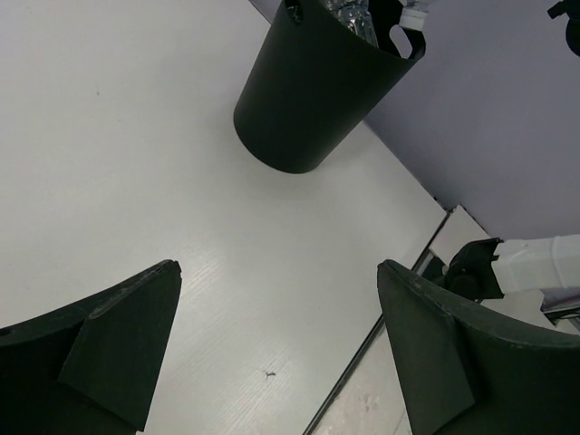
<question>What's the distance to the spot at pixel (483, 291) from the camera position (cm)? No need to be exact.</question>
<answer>49</answer>
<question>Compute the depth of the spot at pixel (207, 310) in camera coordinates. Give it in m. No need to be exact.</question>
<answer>0.41</answer>
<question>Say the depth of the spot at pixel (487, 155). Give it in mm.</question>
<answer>708</answer>
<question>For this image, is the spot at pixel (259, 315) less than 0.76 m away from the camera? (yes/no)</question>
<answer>Yes.</answer>
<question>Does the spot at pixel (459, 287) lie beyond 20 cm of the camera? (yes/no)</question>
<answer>Yes.</answer>
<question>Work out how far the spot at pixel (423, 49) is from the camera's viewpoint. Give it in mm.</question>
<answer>460</answer>
